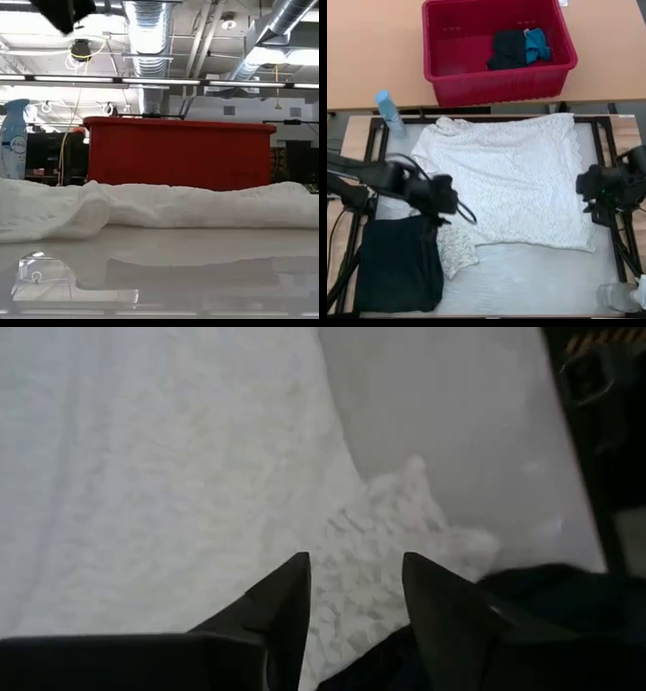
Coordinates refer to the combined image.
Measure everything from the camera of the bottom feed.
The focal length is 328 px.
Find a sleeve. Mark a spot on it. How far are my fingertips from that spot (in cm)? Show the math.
Where the fingertips would meet: at (356, 569), depth ≈ 11.0 cm
Sleeve: at (405, 529), depth ≈ 31.3 cm
Ahead = object depth − fingertip depth = 31.3 − 11.0 = 20.3 cm
Right of the fingertips ≈ 6.6 cm
Down from the fingertips ≈ -0.2 cm
Distance = √(ahead² + right² + down²) = √(20.3² + 6.6² + (-0.2)²) = 21.3 cm
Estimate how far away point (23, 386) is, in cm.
29.3
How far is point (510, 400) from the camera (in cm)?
34.1
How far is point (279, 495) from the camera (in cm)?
30.5
